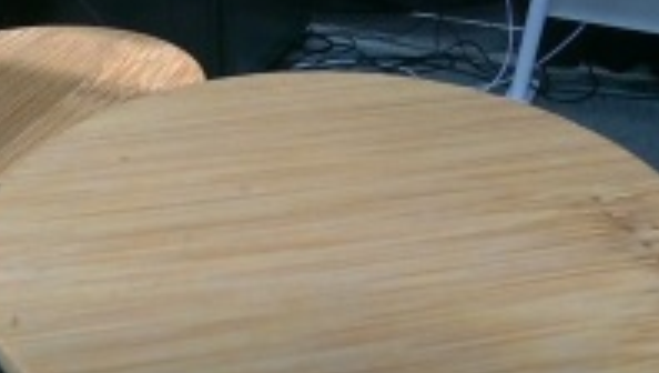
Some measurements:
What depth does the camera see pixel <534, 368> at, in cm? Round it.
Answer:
6 cm
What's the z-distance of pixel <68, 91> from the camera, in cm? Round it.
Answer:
13 cm
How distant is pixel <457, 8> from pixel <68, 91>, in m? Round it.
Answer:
2.08 m
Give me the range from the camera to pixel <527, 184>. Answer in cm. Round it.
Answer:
8 cm
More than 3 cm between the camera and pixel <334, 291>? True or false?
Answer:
True
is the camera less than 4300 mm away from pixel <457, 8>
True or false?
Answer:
True
